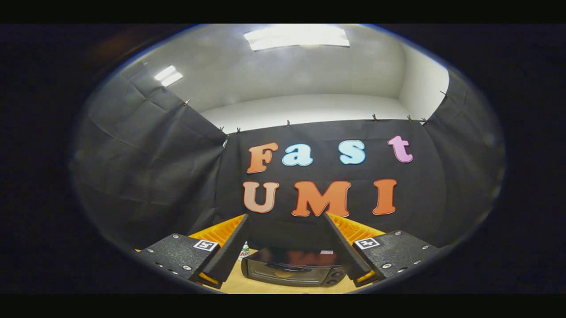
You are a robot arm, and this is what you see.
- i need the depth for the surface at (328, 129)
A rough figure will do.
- 79 centimetres
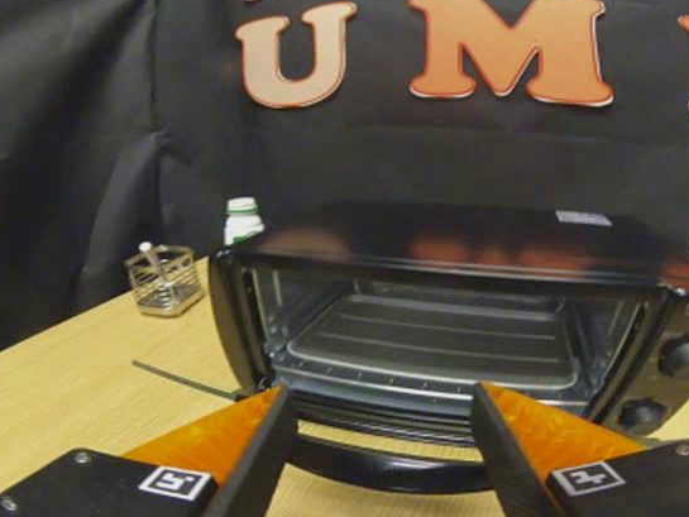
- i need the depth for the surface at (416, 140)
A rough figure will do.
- 56 centimetres
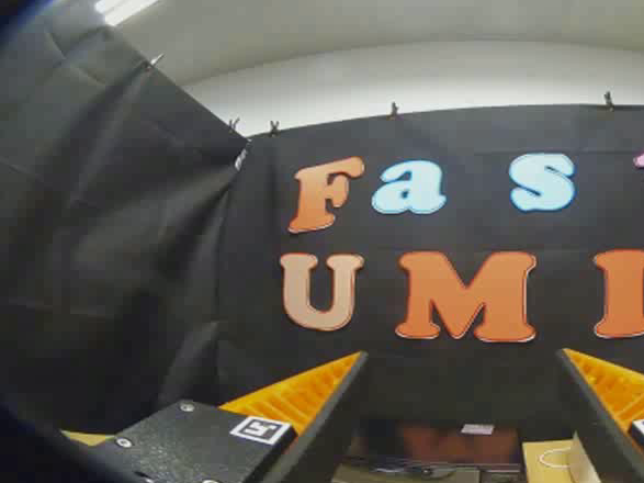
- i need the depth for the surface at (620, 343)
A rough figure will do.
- 28 centimetres
